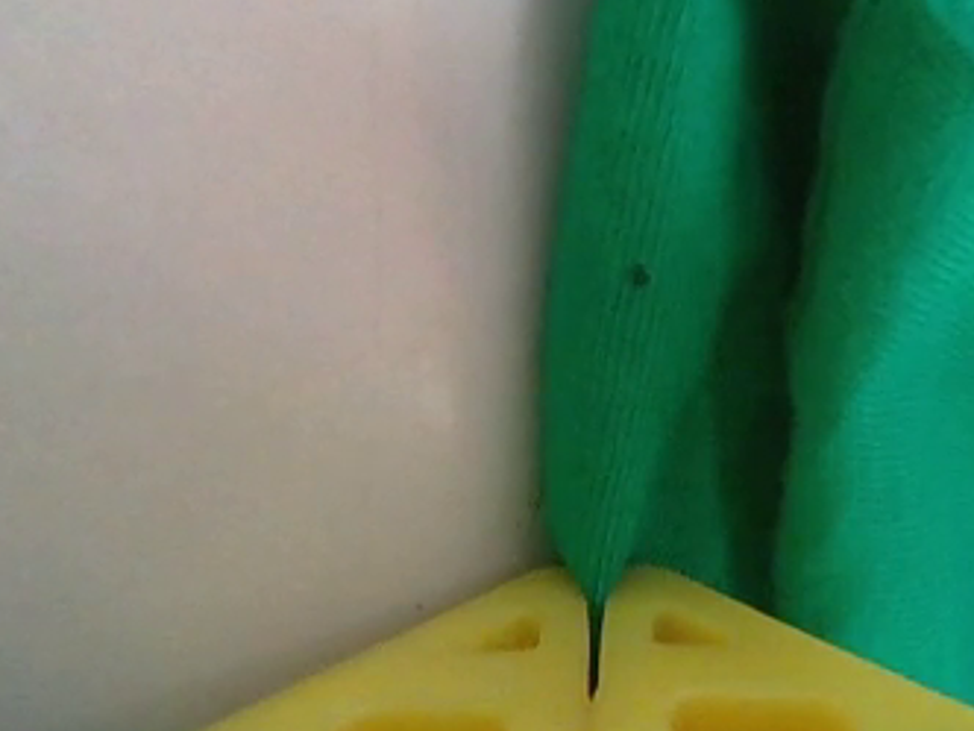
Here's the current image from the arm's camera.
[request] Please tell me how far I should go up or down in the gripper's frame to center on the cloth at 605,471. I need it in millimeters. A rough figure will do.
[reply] Up: 18 millimetres
